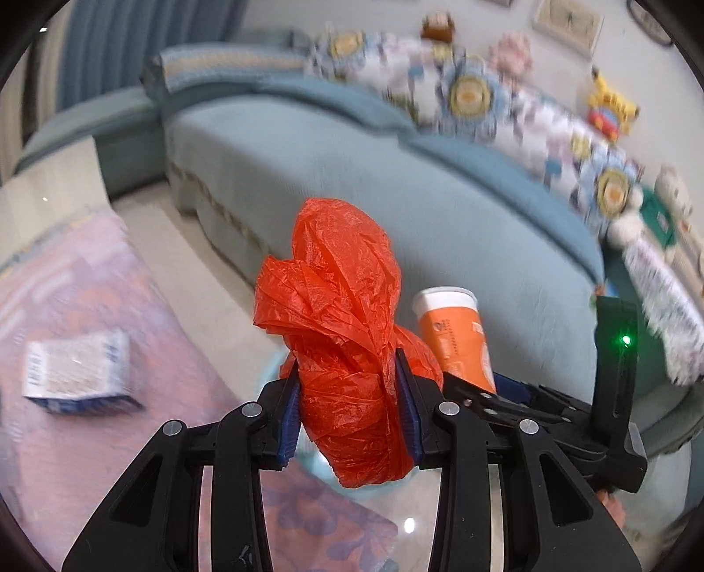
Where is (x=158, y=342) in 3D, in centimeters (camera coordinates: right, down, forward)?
(-16.8, 4.5, 18.9)

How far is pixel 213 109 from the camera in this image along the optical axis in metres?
0.641

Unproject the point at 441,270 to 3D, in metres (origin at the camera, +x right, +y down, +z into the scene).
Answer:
(0.132, -0.031, 0.380)

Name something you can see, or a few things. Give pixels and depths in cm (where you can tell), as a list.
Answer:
- crumpled red plastic bag (339, 317): 9.5 cm
- blue-grey sofa (396, 185): 48.4 cm
- paper cup (458, 335): 19.2 cm
- pink patterned cloth (79, 308)

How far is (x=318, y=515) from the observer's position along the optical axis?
141 mm

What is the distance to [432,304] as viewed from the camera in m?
0.209

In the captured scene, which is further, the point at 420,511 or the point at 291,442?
the point at 420,511

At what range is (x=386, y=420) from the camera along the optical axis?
0.097 meters

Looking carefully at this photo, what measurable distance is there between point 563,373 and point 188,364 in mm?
483

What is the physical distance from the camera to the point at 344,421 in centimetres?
9.3

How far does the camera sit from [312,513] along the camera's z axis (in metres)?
0.141

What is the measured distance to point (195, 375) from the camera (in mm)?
185

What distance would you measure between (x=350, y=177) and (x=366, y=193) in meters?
0.053

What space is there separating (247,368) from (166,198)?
86.6 cm

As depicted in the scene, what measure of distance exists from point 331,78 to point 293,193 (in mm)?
764

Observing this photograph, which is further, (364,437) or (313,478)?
(313,478)

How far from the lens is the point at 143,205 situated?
864 millimetres

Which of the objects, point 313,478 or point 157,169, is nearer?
point 313,478
